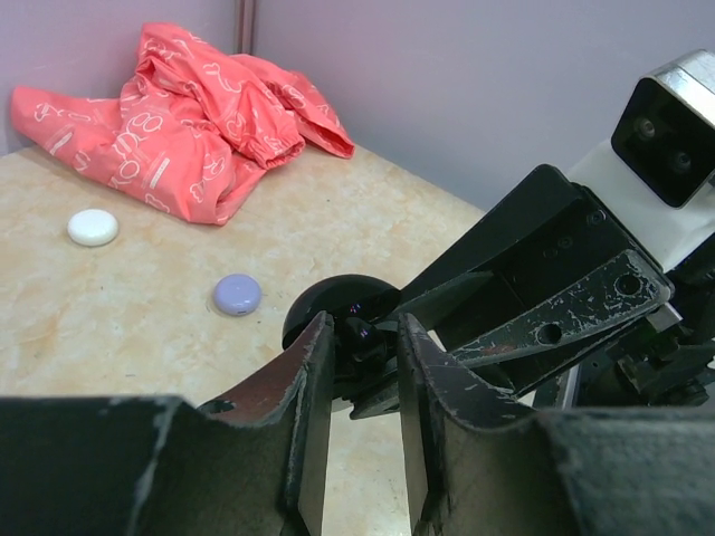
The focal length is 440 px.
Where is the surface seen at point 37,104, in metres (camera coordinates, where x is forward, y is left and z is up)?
(0.525, 0.397, 0.200)

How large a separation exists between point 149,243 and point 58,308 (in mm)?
116

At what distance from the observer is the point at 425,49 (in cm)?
66.7

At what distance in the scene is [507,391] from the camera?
0.185m

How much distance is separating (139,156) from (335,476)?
0.412 m

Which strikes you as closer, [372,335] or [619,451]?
[619,451]

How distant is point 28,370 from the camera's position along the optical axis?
1.247ft

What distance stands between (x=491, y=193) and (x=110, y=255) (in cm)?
57.9

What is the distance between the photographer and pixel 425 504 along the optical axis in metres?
0.073

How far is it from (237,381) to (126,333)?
0.120 metres

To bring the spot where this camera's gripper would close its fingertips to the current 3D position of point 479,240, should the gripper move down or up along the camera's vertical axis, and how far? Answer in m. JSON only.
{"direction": "up", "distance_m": 0.031}

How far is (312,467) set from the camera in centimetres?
8.6

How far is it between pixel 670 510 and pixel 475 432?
0.016 metres

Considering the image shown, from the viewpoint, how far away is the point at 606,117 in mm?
603

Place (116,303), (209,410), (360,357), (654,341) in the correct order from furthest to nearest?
(116,303)
(654,341)
(360,357)
(209,410)

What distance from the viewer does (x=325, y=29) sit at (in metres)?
0.725

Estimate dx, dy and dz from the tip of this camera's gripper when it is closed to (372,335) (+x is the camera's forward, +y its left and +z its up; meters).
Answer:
(0.004, -0.002, -0.004)

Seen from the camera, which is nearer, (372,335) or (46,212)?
(372,335)

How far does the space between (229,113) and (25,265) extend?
12.24 inches

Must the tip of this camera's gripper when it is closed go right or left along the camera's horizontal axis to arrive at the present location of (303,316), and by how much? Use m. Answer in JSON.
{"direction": "left", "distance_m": 0.021}

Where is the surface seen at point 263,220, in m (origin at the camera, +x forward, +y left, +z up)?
(0.577, 0.132, 0.064)

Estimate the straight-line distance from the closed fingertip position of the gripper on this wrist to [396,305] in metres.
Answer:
0.025

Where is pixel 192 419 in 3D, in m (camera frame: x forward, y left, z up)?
(0.038, 0.015, -0.013)

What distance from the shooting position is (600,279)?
6.32 inches

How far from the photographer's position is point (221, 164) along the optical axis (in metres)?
0.532

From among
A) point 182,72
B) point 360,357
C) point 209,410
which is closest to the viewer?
point 209,410

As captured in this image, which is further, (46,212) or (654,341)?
(46,212)
